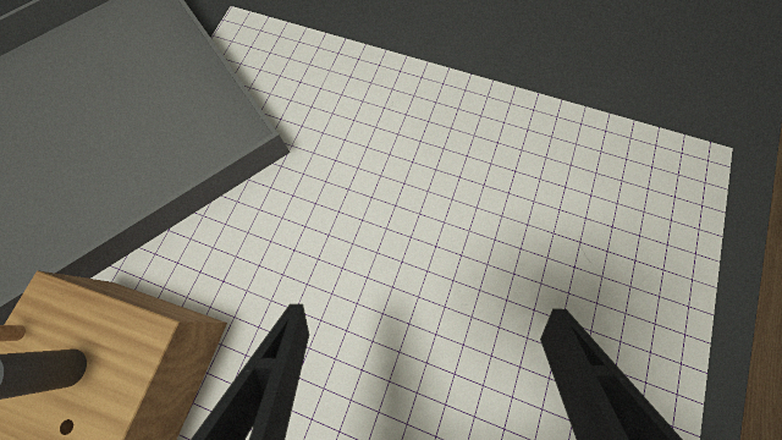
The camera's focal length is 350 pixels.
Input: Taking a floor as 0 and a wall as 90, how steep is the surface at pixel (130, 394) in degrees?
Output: 0°.
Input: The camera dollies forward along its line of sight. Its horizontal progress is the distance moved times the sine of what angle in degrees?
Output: 17°.
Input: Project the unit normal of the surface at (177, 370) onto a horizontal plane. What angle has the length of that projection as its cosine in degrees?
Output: 0°.
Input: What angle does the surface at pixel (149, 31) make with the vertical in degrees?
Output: 90°.
